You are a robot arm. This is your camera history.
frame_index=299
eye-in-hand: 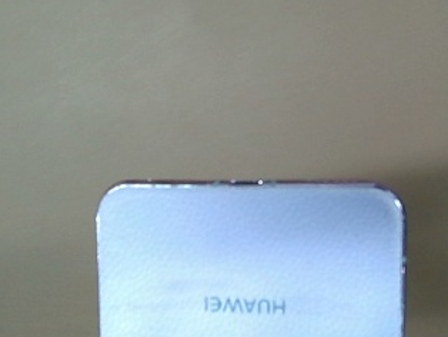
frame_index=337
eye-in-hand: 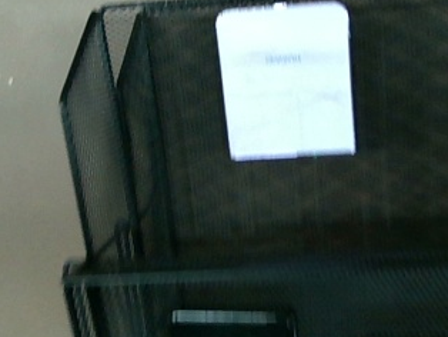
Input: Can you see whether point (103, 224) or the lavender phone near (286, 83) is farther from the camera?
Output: the lavender phone near (286, 83)
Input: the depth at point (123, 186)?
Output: around 36.2 centimetres
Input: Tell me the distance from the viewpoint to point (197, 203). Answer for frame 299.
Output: around 13.4 centimetres
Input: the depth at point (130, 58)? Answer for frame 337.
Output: around 37.6 centimetres
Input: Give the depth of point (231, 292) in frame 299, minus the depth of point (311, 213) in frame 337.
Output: -27.3 centimetres
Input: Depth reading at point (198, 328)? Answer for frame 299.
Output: around 13.6 centimetres
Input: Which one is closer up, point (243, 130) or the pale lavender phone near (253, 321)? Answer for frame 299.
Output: the pale lavender phone near (253, 321)
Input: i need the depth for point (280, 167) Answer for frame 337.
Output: around 40.5 centimetres
